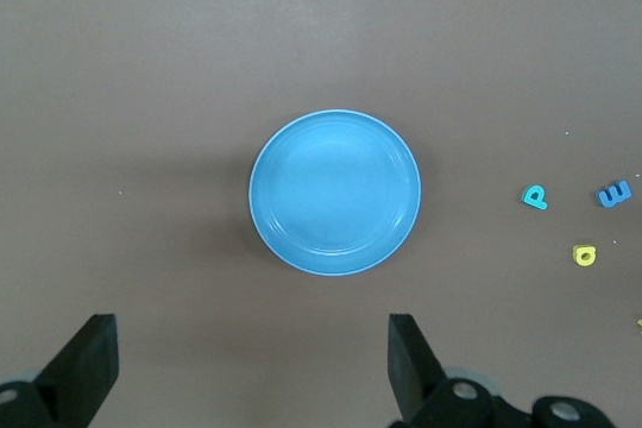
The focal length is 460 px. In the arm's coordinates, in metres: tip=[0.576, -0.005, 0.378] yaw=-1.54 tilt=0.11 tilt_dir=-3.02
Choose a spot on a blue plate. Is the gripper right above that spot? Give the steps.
Blue plate: at (335, 189)
Where the gripper would land: (270, 144)
Gap right in the picture ~ 0.075 m
Gap up in the picture ~ -0.059 m
Picture right, in the arm's axes = (cos(yaw), sin(yaw)) = (cos(-1.54), sin(-1.54)) = (0.031, -1.000)
Picture up, in the arm's axes = (-sin(yaw), cos(yaw)) = (1.000, 0.031)
Move = gap right * picture right + gap up * picture up = 0.075 * (0.031, -1.000) + (-0.059) * (1.000, 0.031) = (-0.057, -0.077) m
Target = tip + move = (0.576, -0.005) + (-0.057, -0.077) = (0.519, -0.082) m
Length of the move = sqrt((-0.057)**2 + (-0.077)**2) = 0.096 m
Lined up (within 0.02 m)? 0.096 >= 0.02, so no
